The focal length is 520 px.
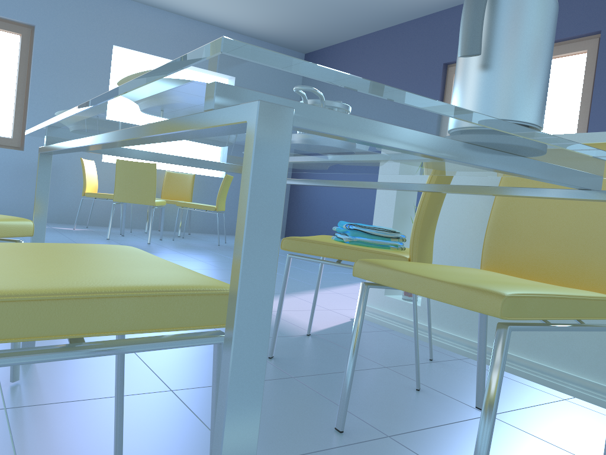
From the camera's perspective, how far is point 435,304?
2.06 meters

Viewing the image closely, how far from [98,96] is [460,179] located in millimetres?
1590

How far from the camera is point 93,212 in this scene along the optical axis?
5746 mm

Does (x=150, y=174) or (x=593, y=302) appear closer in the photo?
(x=593, y=302)

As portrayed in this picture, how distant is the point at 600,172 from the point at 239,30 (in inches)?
243

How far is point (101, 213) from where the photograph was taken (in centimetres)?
579

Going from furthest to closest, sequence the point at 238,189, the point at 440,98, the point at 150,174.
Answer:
the point at 238,189 → the point at 440,98 → the point at 150,174

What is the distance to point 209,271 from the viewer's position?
334 cm

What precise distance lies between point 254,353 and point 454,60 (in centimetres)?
501

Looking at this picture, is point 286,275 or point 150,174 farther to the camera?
point 150,174

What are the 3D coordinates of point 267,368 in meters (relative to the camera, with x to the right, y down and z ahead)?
(-0.10, 0.41, 1.52)

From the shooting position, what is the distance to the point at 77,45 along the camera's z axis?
5.49m

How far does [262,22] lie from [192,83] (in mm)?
5941

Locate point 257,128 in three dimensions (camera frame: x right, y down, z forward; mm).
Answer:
(-33, -72, 384)

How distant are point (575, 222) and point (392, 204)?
1.18 meters

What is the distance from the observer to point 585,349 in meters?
1.57

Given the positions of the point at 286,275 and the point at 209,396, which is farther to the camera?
the point at 286,275

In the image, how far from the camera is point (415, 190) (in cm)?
111

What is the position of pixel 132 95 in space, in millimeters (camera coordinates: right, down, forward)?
(-186, -143, 571)

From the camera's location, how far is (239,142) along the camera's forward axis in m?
0.92

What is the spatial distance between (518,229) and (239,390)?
1.03 meters

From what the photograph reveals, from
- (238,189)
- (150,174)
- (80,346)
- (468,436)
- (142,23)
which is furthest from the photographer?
(238,189)

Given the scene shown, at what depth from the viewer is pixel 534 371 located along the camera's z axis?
1692 millimetres
